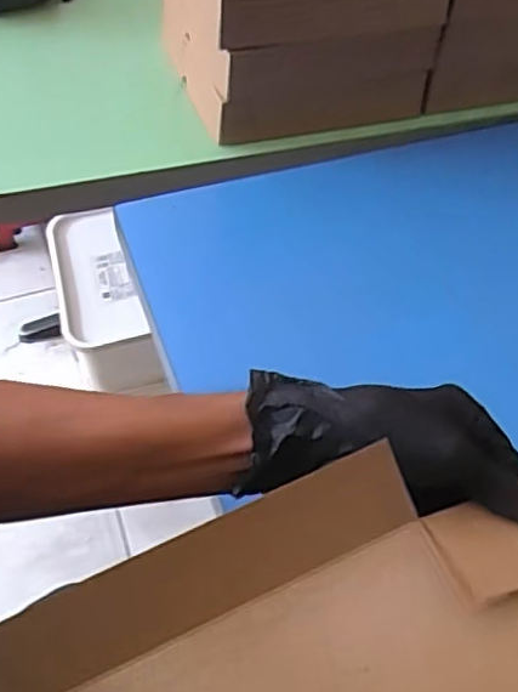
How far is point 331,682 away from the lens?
35.9 cm

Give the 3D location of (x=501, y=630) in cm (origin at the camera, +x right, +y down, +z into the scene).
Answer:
(11.1, 12.9, 35.3)

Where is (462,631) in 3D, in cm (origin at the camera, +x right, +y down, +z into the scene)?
(9.4, 13.0, 35.5)

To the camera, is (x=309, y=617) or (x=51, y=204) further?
(x=51, y=204)

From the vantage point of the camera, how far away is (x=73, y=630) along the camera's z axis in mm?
365

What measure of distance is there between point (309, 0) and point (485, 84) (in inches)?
9.52

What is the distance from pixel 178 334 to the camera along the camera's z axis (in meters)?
0.705

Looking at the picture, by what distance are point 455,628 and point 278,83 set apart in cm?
49.0

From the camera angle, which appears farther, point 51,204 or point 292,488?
point 51,204

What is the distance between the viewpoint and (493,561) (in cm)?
36.7

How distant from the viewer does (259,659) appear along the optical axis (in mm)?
367

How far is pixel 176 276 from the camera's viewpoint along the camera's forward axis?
27.04 inches

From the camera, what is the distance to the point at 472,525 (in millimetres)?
382

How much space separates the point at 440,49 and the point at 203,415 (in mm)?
483

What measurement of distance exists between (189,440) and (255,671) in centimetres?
11.3

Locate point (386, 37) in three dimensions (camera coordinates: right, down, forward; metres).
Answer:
(0.120, -0.290, 0.639)

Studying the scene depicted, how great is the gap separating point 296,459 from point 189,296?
13.55 inches

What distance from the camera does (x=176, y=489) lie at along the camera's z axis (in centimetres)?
40.1

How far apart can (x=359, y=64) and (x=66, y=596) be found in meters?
0.534

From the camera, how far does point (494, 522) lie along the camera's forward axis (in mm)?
383
